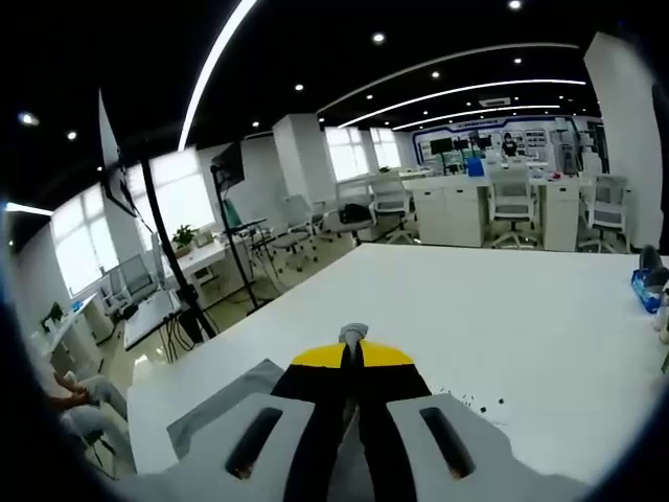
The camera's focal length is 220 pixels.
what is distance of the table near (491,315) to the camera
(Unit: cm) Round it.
~40 cm

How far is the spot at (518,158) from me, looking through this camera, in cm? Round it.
~208 cm

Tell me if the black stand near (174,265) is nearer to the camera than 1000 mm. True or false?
true

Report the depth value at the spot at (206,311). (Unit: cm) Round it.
~246 cm

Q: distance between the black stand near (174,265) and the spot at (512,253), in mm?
~1196 mm

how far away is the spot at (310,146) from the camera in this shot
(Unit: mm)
~4274 mm

